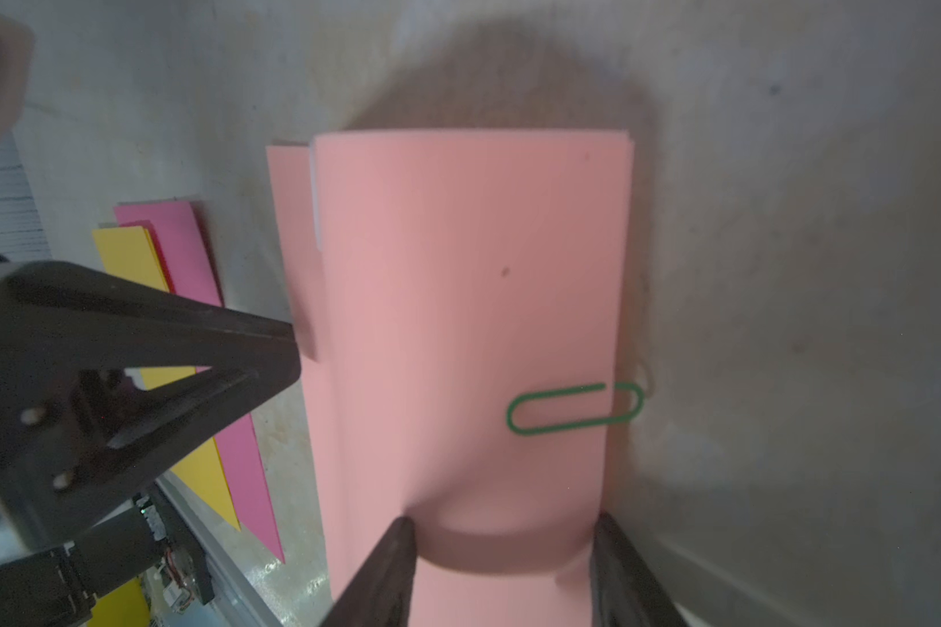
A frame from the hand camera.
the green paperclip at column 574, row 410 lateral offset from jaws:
13 millimetres right
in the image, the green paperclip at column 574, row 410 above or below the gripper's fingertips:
above
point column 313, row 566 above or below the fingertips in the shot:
below
